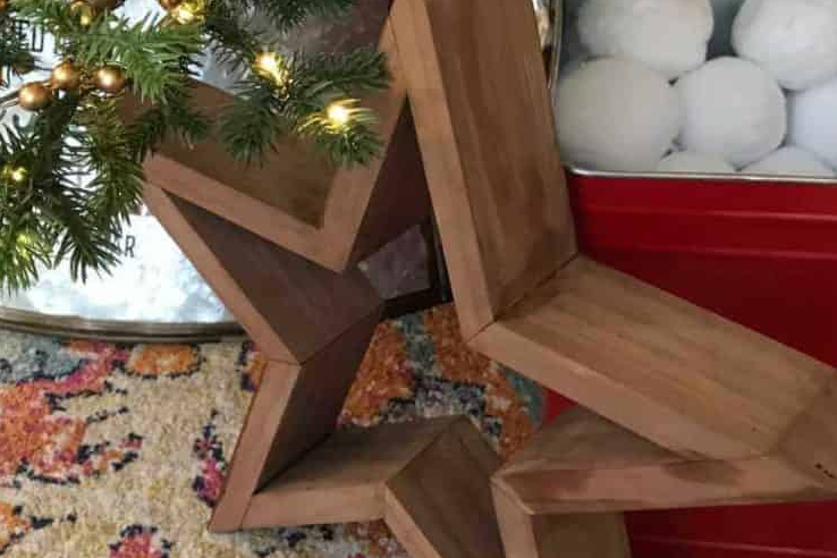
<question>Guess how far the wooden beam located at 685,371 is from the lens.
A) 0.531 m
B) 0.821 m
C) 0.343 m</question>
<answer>B)</answer>
